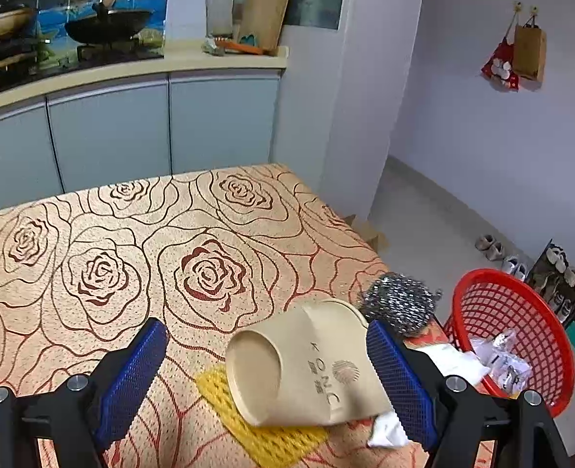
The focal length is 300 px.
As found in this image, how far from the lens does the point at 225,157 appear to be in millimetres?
1007

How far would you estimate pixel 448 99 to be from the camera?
67.89 inches

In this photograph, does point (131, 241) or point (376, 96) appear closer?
point (131, 241)

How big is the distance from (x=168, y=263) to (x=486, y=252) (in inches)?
73.90

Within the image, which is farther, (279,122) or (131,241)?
(279,122)

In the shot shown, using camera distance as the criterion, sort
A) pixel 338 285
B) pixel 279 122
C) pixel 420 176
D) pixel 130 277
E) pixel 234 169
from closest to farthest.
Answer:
1. pixel 130 277
2. pixel 338 285
3. pixel 234 169
4. pixel 279 122
5. pixel 420 176

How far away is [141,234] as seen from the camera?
0.896 feet

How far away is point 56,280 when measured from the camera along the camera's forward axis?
0.677 ft

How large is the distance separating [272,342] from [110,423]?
0.084 meters

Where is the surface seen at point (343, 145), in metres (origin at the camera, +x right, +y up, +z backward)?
(0.175, 0.274, -0.900)

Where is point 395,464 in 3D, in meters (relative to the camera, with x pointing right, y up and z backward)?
(0.072, -0.143, -0.140)

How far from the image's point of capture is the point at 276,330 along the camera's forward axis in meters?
0.142

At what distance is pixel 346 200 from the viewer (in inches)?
42.51

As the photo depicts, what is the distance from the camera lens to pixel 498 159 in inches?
61.00

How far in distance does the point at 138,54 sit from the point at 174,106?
10.77 inches

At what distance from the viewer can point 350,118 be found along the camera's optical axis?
2.782 ft

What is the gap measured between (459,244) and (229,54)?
5.164ft

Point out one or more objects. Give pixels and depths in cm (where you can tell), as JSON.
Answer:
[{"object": "table", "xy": [68, 261], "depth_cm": 22.6}, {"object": "steel scourer", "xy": [400, 298], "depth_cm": 20.5}, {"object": "red basket", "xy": [559, 359]}, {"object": "crushed tan paper cup", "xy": [308, 369], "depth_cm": 13.7}]
